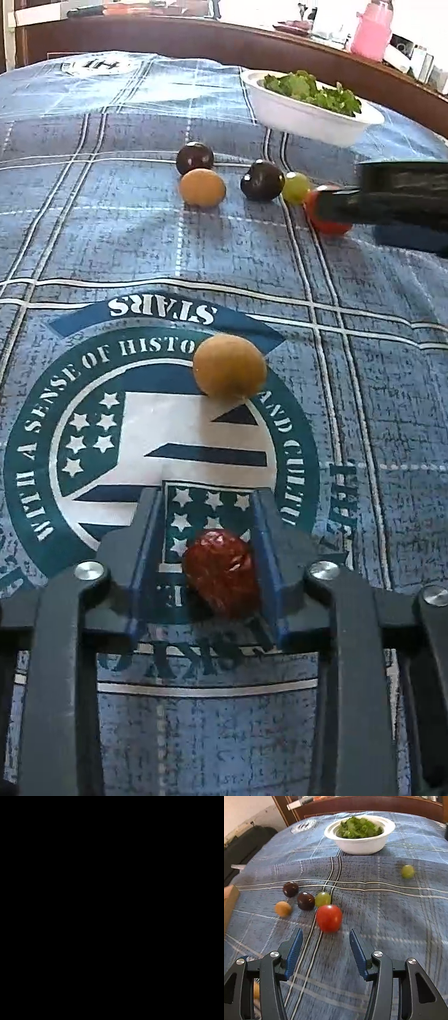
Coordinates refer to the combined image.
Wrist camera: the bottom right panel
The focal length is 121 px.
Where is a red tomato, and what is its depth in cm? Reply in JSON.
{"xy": [329, 918], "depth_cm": 13.8}
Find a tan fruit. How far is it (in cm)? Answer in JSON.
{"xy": [283, 909], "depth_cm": 18.1}
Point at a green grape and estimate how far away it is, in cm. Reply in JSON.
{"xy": [322, 899], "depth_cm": 16.7}
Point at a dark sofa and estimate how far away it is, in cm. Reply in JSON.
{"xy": [224, 863], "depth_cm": 82.6}
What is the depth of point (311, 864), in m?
0.242
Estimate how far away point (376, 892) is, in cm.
16.5
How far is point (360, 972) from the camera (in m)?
0.073
